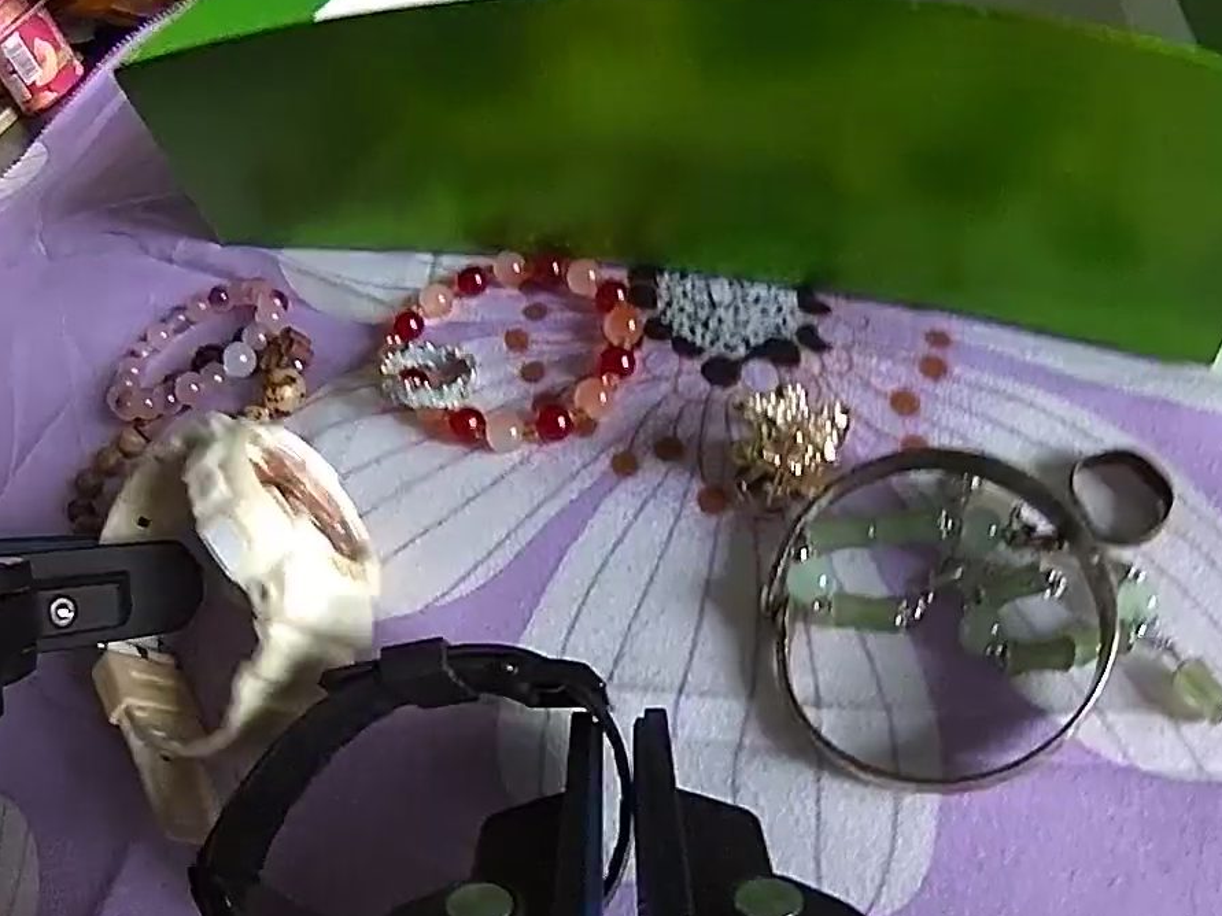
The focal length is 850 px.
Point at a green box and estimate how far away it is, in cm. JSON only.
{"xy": [920, 54], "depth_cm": 12.0}
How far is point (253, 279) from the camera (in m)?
0.215
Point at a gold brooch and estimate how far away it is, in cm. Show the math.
Position in the image: (783, 455)
Endpoints: (785, 504), (793, 383)
Size in the image = √((793 − 785)² + (504 − 383)²) = 121 px
True size ≈ 2.3 cm
Distance from the camera = focal length × true size / size in the image = 850 × 2.3 / 121 = 16.2 cm
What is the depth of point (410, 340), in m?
0.194
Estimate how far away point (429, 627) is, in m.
0.156
